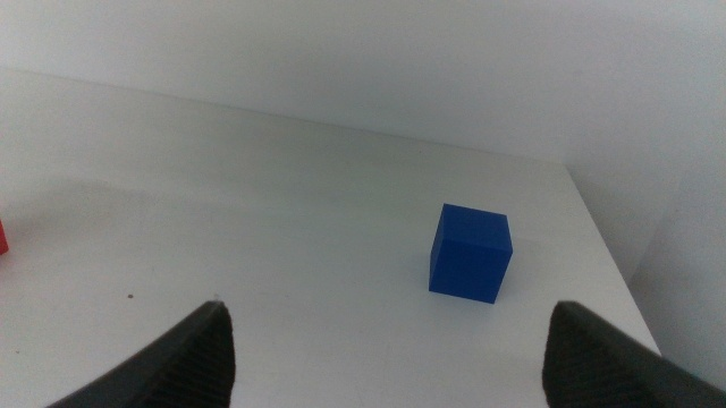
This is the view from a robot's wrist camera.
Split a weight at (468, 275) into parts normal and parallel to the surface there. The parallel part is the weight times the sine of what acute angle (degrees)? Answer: 86
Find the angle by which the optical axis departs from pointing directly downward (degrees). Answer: 60
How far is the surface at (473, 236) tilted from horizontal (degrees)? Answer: 2
